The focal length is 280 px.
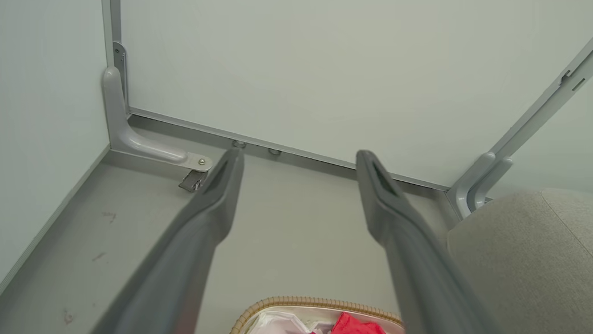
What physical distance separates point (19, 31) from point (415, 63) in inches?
25.51

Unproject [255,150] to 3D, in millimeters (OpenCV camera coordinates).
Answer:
(-122, -52, 821)

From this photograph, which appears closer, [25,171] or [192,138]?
[25,171]

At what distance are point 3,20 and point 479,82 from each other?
0.811 meters

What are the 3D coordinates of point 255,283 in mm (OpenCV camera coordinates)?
(-80, 225, 554)

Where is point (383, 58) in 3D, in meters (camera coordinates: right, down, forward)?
(0.188, -0.234, 0.579)

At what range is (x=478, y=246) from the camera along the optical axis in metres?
0.553

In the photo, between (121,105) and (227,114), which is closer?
(121,105)

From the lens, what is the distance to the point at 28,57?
284 millimetres

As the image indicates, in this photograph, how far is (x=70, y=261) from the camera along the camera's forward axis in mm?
472

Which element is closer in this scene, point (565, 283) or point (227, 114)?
point (565, 283)

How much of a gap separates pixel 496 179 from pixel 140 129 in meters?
1.028

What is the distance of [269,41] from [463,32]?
40.1 cm

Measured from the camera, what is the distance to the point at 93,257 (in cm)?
48.8

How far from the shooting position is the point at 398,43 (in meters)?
0.559

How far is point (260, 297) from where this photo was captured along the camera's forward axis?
53.9 centimetres

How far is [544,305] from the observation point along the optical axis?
1.395 ft

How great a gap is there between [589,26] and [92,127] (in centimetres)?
101.3

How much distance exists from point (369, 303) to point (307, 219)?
0.226 metres

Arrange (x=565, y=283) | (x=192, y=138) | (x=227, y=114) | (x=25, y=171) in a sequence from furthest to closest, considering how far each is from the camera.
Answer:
(x=192, y=138) > (x=227, y=114) > (x=565, y=283) > (x=25, y=171)

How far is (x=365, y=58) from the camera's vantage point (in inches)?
22.77

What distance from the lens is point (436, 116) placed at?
687mm

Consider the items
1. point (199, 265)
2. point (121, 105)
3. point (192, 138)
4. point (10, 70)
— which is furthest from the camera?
point (192, 138)
